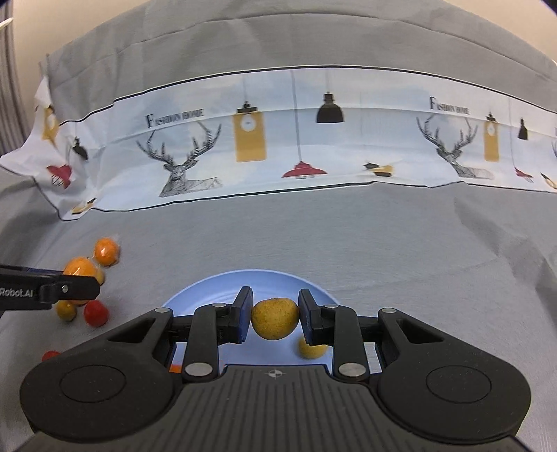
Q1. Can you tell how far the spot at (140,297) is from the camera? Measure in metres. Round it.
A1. about 0.28 metres

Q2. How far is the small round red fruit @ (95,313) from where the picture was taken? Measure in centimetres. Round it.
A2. about 23 centimetres

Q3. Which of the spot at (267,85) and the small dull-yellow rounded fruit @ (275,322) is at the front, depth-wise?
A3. the small dull-yellow rounded fruit @ (275,322)

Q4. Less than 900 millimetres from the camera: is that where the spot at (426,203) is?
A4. yep

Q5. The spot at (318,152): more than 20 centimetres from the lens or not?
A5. yep

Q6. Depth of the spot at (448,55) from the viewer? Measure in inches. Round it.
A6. about 16 inches

